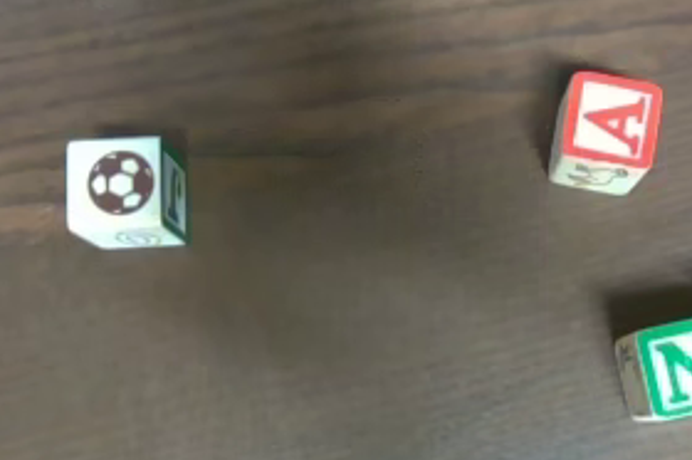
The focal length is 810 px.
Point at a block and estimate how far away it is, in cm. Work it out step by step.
Location: (124, 171)
Edges: (69, 196), (187, 190)
Apparent size = √((187 - 69)² + (196 - 190)²) = 118 px
Physical size ≈ 3.7 cm
Depth = focal length × physical size / apparent size = 810 × 3.7 / 118 = 25.4 cm
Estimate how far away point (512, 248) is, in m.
0.286
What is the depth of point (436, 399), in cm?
27.9
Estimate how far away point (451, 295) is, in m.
0.283
